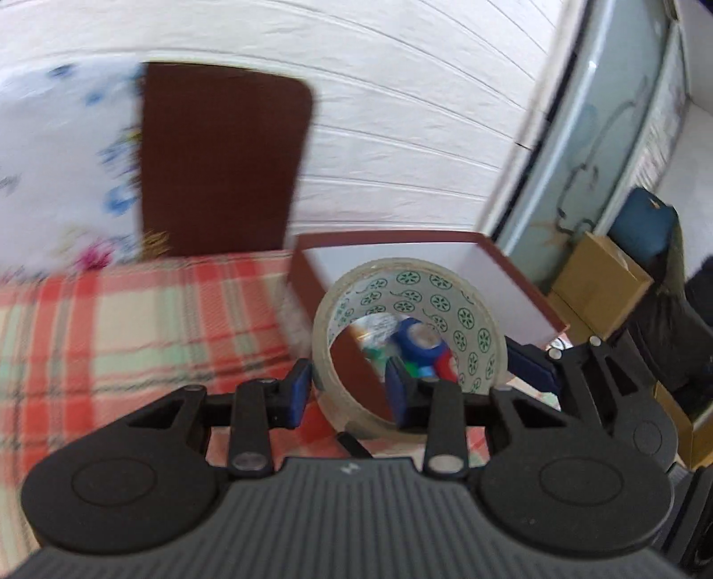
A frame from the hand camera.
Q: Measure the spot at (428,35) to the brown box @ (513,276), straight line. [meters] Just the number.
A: 0.370
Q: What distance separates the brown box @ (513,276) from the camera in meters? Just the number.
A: 0.403
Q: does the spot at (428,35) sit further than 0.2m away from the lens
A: yep
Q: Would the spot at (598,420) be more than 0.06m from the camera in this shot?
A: yep
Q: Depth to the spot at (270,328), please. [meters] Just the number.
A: 0.344
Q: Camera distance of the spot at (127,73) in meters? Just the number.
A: 0.227
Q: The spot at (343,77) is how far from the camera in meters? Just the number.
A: 0.371
